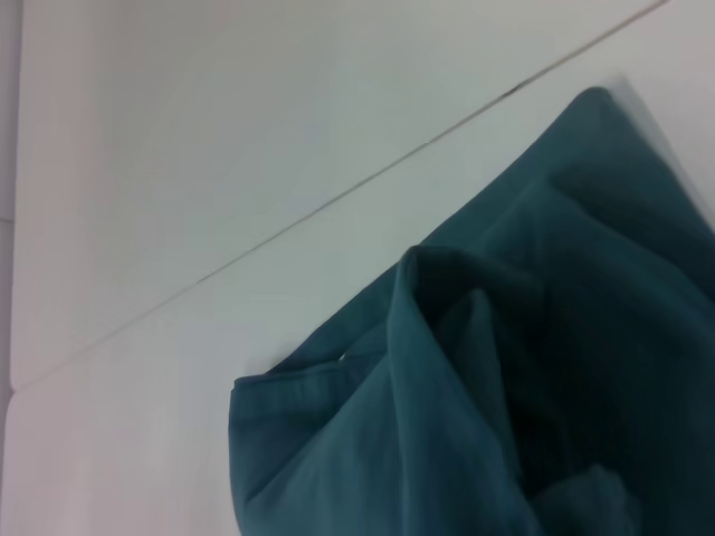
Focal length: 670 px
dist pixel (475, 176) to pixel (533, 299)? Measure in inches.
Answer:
Between pixel (475, 176) and pixel (533, 299), the distance is 3.8 in.
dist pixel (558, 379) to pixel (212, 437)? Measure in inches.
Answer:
Between pixel (558, 379) and pixel (212, 437), the distance is 11.3 in.
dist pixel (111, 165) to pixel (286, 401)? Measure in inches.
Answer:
Between pixel (111, 165) and pixel (286, 401), the distance is 16.1 in.
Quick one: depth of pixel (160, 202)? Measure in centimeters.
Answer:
Relative to the camera, pixel (160, 202) sits at a depth of 60.1 cm.
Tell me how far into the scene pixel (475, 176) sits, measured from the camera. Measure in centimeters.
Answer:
The depth of pixel (475, 176) is 35.4 cm.
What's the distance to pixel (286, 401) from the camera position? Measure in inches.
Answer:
Pixel (286, 401) is at a depth of 15.5 in.
